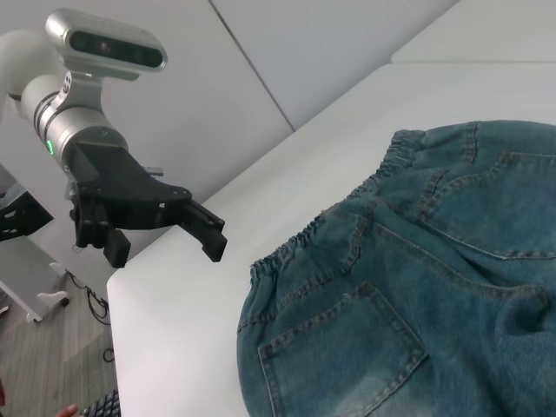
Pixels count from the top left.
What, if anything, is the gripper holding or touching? The gripper is not holding or touching anything.
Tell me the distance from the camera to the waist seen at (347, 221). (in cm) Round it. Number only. 51
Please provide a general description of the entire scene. A robot arm with a black gripper and a mounted camera is positioned above a white table. A blue denim garment with an elasticated waistband and pockets lies on the table. A grey floor with some cables is visible at the lower left.
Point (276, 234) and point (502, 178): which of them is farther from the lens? point (276, 234)
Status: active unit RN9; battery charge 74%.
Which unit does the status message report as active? RN9
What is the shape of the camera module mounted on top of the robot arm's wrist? An elongated, rounded bar
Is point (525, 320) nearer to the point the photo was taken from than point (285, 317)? yep
